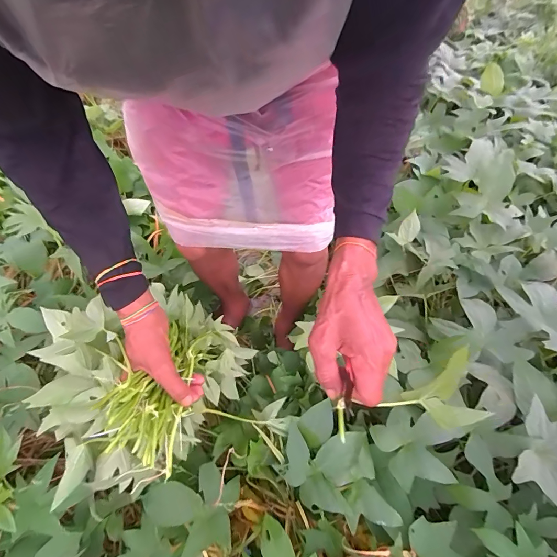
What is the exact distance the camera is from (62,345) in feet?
1.582

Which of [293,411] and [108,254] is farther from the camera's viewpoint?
[293,411]

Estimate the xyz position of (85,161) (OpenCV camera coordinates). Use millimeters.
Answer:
(-215, -130, 381)

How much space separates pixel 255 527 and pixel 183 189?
63.1cm

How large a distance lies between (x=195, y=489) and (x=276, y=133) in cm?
55.1

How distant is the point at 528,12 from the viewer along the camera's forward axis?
5.233ft

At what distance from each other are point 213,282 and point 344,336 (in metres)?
0.487

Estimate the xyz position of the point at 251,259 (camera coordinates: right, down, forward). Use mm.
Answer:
(-91, -62, 1135)

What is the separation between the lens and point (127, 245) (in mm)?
409

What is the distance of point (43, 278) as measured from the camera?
0.779 meters

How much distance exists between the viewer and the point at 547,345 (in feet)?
1.785

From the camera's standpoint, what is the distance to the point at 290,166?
0.533 metres

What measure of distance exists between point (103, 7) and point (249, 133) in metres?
0.320

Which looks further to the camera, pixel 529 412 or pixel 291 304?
pixel 291 304

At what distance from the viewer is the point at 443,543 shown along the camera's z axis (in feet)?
1.620

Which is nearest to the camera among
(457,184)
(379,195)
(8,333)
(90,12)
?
(90,12)

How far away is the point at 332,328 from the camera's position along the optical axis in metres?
0.341

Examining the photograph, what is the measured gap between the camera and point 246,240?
1.930 ft

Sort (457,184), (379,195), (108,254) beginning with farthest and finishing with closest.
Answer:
(457,184)
(108,254)
(379,195)

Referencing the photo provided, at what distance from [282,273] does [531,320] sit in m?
0.462

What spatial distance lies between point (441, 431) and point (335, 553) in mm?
250

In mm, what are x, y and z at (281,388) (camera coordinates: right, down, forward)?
(7, 220, 680)

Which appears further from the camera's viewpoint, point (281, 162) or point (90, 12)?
point (281, 162)
